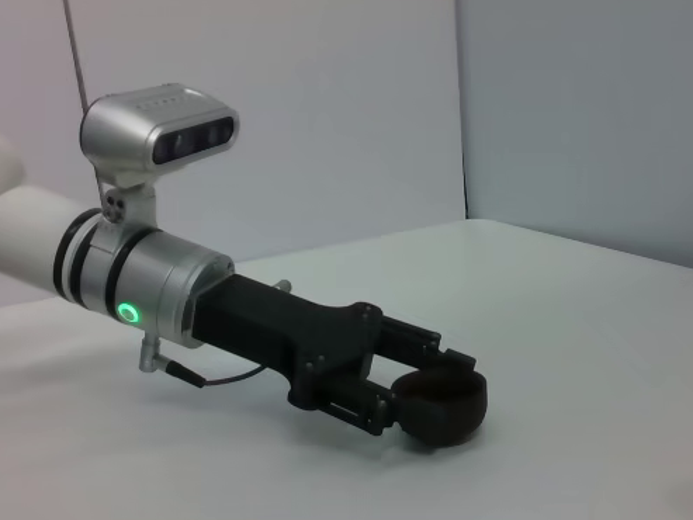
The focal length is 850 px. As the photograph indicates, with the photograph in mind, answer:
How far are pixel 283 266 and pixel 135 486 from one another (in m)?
0.437

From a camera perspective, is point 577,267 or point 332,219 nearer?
point 577,267

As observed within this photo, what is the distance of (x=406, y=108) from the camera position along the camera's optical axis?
3.037 ft

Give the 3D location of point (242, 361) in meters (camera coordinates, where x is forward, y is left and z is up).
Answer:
(0.590, 0.072, -0.071)

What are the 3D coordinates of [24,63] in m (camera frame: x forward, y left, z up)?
(0.757, 0.274, 0.167)

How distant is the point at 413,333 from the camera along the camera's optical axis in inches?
18.94

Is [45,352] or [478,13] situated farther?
[478,13]

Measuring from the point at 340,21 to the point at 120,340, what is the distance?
0.403 meters

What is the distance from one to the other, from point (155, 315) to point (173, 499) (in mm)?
102

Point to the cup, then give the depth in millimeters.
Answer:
(446,408), 420 millimeters

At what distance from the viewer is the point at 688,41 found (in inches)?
26.84

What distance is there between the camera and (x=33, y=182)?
781mm

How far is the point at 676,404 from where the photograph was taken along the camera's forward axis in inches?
18.17

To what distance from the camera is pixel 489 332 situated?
23.73 inches

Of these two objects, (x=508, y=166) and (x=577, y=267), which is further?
(x=508, y=166)

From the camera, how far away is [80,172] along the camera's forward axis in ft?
2.617

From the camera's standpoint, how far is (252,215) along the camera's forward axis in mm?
873

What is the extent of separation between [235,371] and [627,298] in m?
0.304
